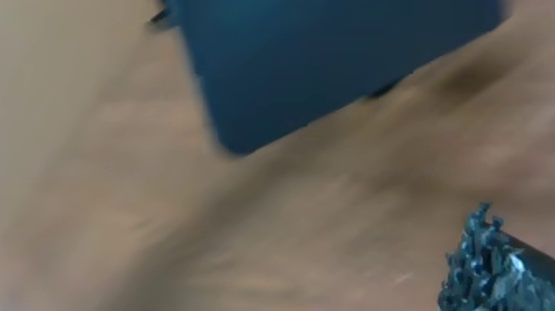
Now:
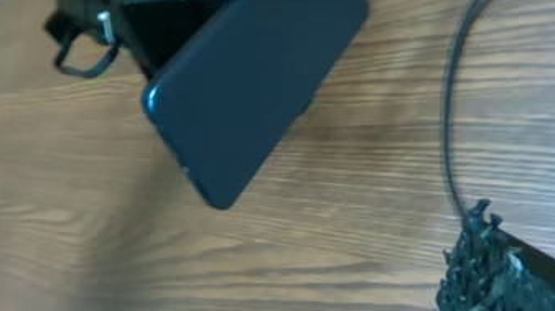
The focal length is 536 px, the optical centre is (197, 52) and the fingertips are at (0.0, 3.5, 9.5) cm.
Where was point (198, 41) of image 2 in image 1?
out of view
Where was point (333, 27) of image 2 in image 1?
[445, 14]
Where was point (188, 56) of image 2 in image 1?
out of view
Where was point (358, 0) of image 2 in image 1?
out of view
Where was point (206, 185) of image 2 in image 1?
[220, 105]
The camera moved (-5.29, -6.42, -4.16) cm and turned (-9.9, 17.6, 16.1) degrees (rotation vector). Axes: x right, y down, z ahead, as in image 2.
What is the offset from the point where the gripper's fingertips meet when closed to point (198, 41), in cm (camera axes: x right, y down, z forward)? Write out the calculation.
Same point in image 1: out of view, so can't triangulate
Depth by eye ~ 23.0 cm
Right of the camera = (x - centre x) * depth / focal length = (198 - 197) * 23.0 / 536 = 0.0 cm
Down from the camera = (y - centre y) * depth / focal length = (41 - 52) * 23.0 / 536 = -0.5 cm
From the fingertips = (right, down, depth) - fingertips = (0.0, -0.5, 23.0) - (0.0, 3.5, 9.5) = (0.0, -4.0, 13.5) cm
Between the fingers? no
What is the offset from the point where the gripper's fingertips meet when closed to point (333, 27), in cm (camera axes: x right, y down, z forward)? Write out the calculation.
Same point in image 1: (445, 14)
Lens distortion: small
With the camera's turn undone = (445, 14) rotated by (9.9, -17.6, -16.1) degrees = (240, -116)
Parallax in y = -116 - 27 = -143 px
Pixels from centre = -116 - 52 = -168 px
Depth = (focal length * move down - pixels from centre * move ahead) / parallax = (536 * (-6.42) - (-168) * (-4.16)) / (-143) = (-3441.12 - 698.88) / (-143) = -4140 / (-143) = 29.0 cm
Right of the camera = (x - centre x) * depth / focal length = (333 - 197) * 29.0 / 536 = 7.4 cm
Down from the camera = (y - centre y) * depth / focal length = (27 - 52) * 29.0 / 536 = -1.4 cm
From the fingertips = (right, down, depth) - fingertips = (7.4, -1.4, 29.0) - (0.0, 3.5, 9.5) = (7.4, -4.9, 19.5) cm
Between the fingers? no
